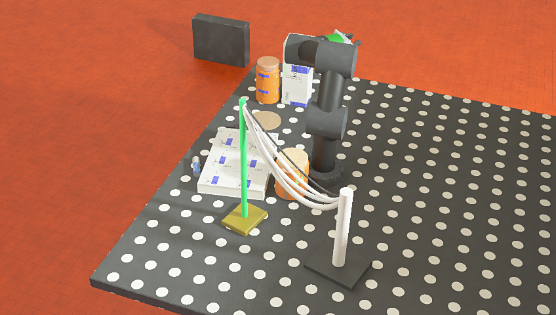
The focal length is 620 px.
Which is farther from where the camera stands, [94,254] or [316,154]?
[94,254]

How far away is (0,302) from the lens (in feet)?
6.575

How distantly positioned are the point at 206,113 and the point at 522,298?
1859 millimetres

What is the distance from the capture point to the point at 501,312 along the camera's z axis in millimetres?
1268

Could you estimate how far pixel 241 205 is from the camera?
143.2cm

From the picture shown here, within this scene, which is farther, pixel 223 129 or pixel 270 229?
pixel 223 129

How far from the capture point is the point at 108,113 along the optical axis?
286.2 centimetres

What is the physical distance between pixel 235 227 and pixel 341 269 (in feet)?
0.871

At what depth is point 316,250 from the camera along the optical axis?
137.4 centimetres

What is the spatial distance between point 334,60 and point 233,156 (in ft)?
1.247

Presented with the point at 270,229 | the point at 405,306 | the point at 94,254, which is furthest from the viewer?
the point at 94,254

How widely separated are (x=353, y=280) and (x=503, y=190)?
0.521 m

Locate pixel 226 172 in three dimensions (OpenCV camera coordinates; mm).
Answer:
(-129, 37, 1557)

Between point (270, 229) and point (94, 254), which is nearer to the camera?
point (270, 229)

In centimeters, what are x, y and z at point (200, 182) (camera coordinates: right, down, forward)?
(-19.0, 6.2, 152.3)

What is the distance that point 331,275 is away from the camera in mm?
1318

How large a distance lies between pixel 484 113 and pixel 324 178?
2.009ft

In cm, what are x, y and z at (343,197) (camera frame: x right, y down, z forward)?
(12.8, 7.8, 121.5)

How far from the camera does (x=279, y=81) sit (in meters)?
1.831

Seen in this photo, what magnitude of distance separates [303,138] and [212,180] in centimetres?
32.5

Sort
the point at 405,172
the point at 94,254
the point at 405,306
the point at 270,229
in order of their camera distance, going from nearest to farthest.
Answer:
1. the point at 405,306
2. the point at 270,229
3. the point at 405,172
4. the point at 94,254

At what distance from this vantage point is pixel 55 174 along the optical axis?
8.249ft

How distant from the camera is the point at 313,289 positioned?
51.39 inches
